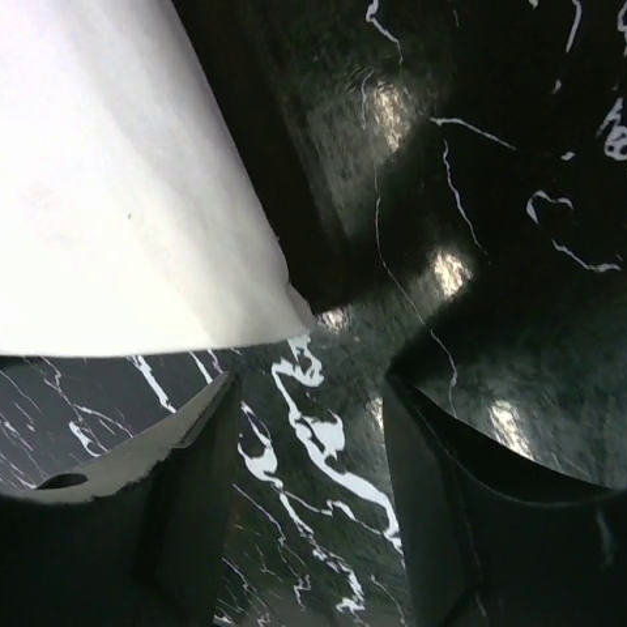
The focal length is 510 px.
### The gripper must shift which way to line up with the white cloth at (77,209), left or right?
left

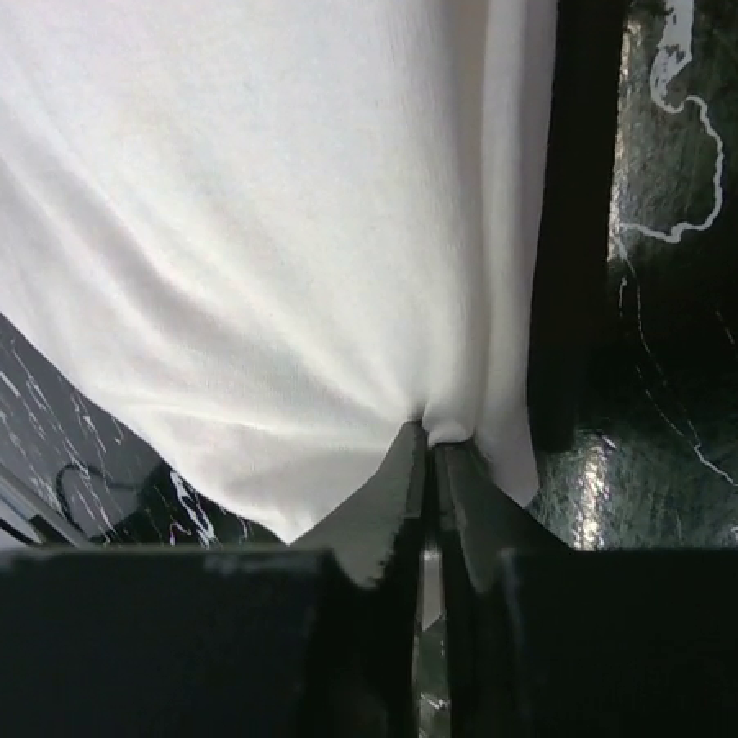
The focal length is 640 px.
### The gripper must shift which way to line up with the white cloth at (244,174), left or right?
left

